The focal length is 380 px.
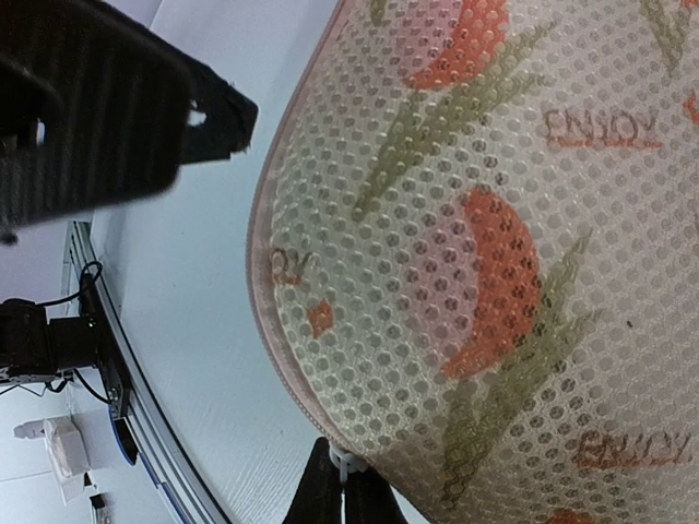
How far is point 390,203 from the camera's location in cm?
8.2

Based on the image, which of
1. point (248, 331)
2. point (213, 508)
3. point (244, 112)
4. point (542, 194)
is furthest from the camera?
point (213, 508)

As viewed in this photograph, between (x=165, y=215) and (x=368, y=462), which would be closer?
(x=368, y=462)

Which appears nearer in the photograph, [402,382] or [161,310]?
[402,382]

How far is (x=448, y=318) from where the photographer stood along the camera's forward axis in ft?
0.24

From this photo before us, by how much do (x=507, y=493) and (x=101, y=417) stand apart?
23.45 inches

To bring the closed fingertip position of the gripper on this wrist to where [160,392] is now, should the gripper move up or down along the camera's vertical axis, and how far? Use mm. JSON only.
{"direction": "down", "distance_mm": 72}

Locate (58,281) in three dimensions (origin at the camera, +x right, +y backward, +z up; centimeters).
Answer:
(-46.3, -49.3, -2.9)

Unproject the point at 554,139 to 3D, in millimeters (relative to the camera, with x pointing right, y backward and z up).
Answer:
(46, -70, 27)

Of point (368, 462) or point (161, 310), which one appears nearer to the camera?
point (368, 462)

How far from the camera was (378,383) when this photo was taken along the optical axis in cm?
7.9

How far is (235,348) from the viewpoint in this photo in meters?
0.23

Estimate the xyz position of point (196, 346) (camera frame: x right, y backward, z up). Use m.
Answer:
(-0.109, -0.262, -0.062)

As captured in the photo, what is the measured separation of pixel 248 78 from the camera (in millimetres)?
223

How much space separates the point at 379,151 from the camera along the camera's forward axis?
0.276ft

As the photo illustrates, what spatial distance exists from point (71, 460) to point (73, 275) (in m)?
0.39

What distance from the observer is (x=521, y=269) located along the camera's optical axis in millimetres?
69

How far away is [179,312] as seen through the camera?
279 mm

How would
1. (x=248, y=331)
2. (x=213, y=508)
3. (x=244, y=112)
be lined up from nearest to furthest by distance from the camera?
1. (x=244, y=112)
2. (x=248, y=331)
3. (x=213, y=508)

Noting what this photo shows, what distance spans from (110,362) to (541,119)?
43.4 cm

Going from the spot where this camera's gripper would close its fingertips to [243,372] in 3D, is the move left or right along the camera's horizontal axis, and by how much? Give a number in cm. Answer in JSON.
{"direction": "left", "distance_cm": 6.3}

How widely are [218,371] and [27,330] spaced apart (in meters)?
0.26

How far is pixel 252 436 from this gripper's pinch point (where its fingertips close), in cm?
15.3

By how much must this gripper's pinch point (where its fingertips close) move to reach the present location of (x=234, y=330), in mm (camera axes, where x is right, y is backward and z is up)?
(-69, -135, 9)

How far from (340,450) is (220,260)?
0.599ft

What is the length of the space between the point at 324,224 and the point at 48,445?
2.856ft

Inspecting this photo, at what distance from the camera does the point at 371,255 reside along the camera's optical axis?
0.08 metres
